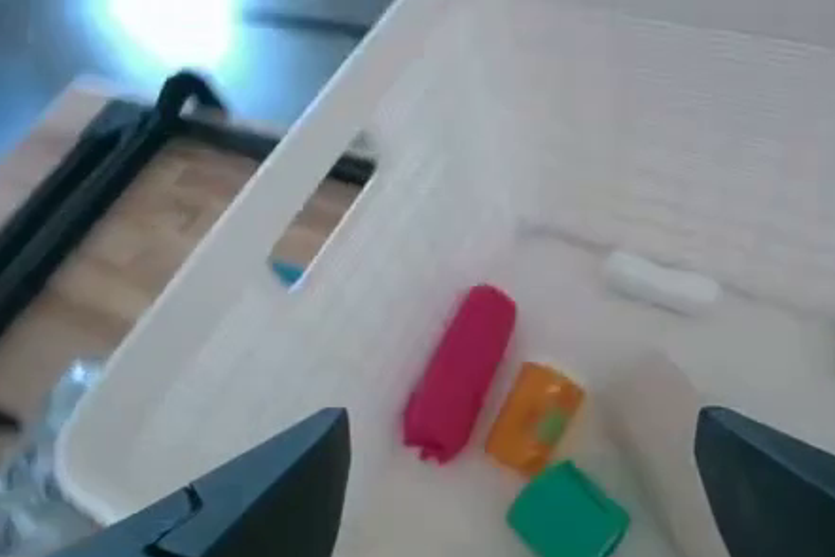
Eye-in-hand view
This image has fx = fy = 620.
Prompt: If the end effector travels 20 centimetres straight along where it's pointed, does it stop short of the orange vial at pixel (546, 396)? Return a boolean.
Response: true

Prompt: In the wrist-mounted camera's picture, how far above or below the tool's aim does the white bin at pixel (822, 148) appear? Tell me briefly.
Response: It's 3.8 centimetres up.

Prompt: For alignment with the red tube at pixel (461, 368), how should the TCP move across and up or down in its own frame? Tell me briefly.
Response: Move 2.5 centimetres left and 9.7 centimetres down.

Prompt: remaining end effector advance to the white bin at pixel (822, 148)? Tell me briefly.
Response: 21.0 centimetres.

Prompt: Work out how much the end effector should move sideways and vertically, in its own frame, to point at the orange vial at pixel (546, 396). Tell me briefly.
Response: Go 2.8 centimetres right and 11.2 centimetres down.

